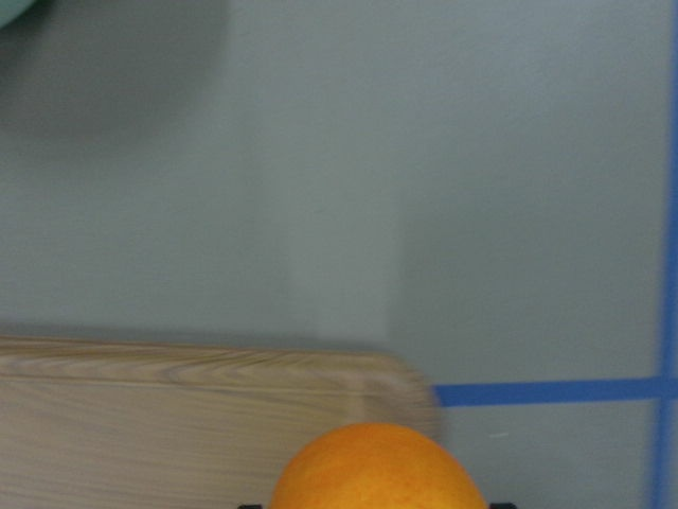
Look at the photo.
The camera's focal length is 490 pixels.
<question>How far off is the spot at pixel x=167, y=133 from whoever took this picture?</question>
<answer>around 20.9 cm</answer>
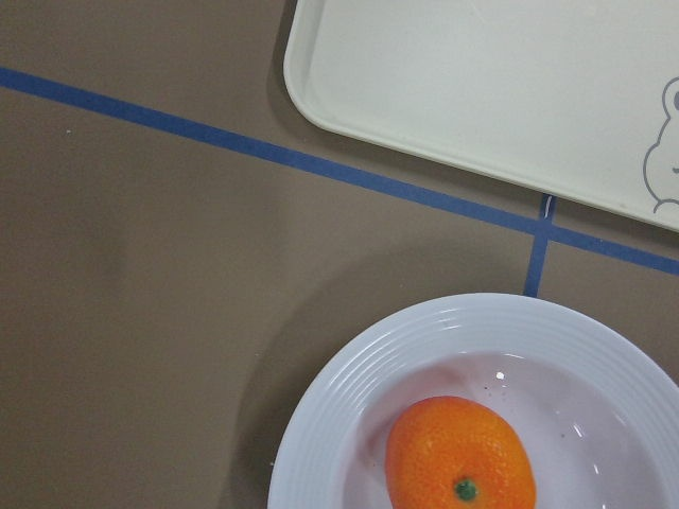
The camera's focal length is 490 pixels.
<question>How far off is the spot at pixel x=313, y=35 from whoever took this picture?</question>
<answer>around 29.2 cm</answer>
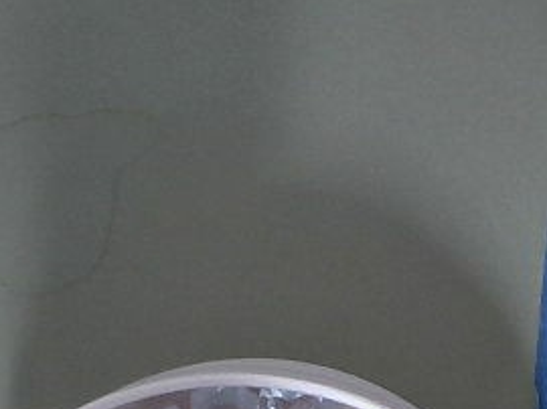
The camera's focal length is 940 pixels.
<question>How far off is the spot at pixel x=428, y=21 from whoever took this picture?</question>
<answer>around 33.8 cm</answer>
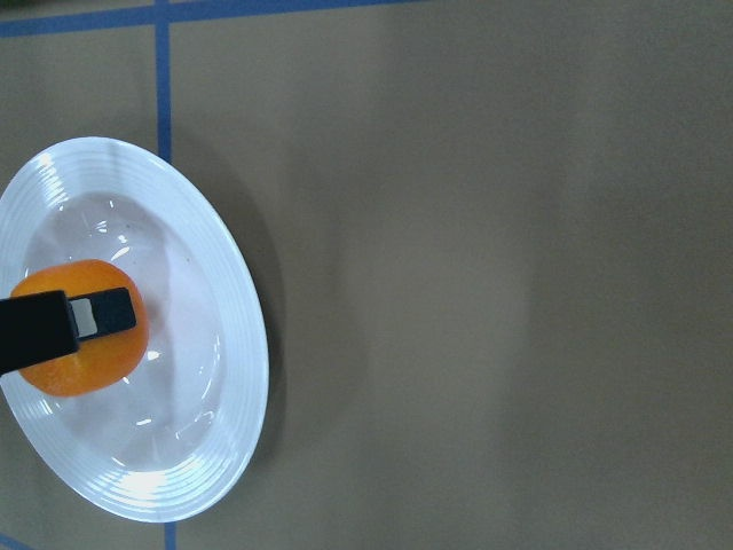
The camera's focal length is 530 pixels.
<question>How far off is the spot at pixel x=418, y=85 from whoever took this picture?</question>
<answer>around 24.3 cm</answer>
